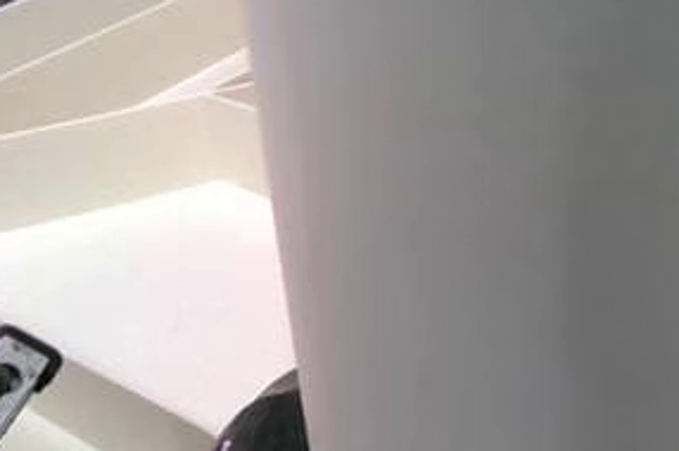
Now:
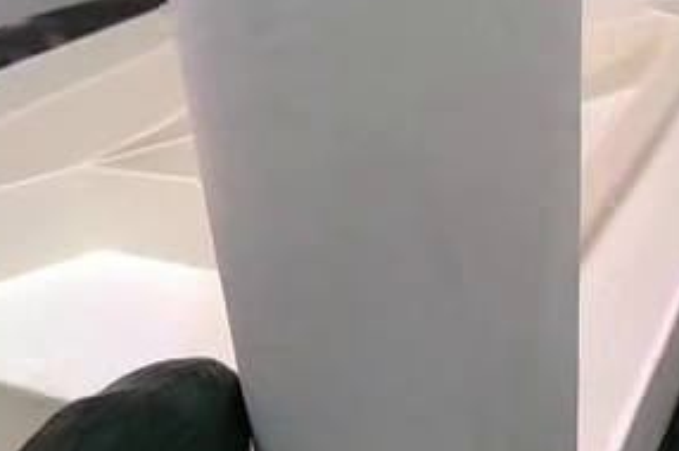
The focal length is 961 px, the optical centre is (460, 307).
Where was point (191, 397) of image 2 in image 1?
on the gripper
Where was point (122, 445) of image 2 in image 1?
on the gripper
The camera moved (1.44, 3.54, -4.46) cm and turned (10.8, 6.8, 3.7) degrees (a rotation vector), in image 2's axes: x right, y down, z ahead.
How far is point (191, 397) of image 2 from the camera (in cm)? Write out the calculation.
In image 1: it moves with the camera, so can't triangulate
Estimated depth ≈ 8.4 cm
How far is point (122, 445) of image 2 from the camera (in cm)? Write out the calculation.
In image 1: it moves with the camera, so can't triangulate
Estimated depth ≈ 7.3 cm
